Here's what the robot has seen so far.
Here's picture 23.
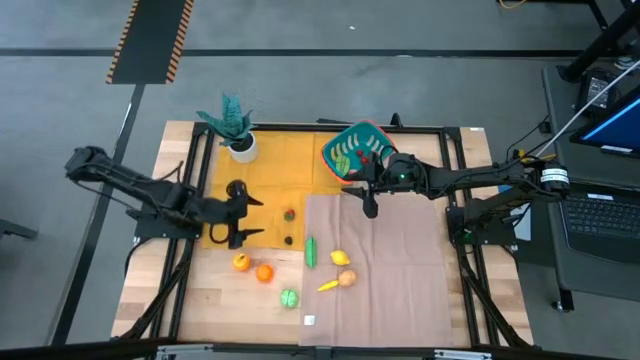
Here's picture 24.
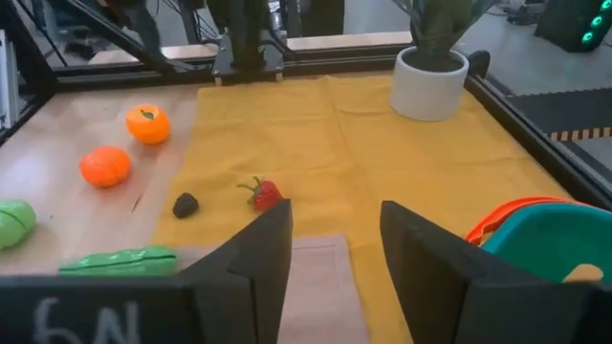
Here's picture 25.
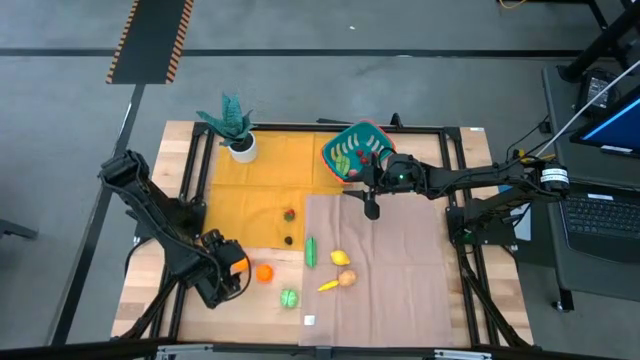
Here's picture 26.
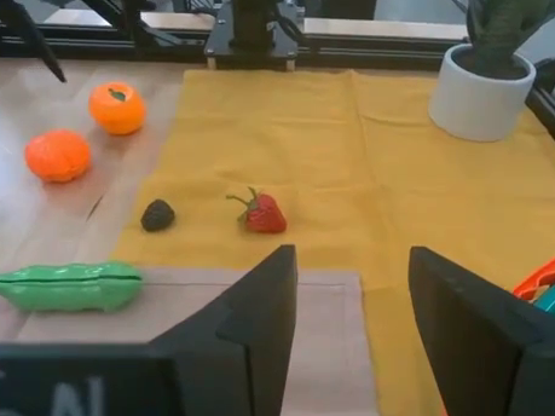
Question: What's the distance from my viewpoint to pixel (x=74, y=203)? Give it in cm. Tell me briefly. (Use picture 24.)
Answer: About 35cm from the camera.

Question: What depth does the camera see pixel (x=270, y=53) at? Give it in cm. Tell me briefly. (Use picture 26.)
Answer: I'd estimate 54cm.

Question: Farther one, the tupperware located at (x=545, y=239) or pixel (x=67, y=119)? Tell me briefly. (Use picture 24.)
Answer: pixel (x=67, y=119)

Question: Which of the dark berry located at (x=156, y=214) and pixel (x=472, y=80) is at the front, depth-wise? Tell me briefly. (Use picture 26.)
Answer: The dark berry located at (x=156, y=214), by the look of it.

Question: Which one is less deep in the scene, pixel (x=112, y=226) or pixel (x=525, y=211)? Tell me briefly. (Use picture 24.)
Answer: Pixel (x=525, y=211) sits closer.

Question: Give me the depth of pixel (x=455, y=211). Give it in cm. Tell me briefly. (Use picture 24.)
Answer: Close to 33cm.

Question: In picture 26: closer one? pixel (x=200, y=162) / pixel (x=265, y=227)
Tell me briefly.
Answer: Pixel (x=265, y=227) is nearer the lens.

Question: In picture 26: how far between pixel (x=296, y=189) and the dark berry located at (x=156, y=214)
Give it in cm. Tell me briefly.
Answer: Estimated: 13cm.

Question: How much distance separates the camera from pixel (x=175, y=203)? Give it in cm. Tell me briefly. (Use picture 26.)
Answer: Approximately 36cm.

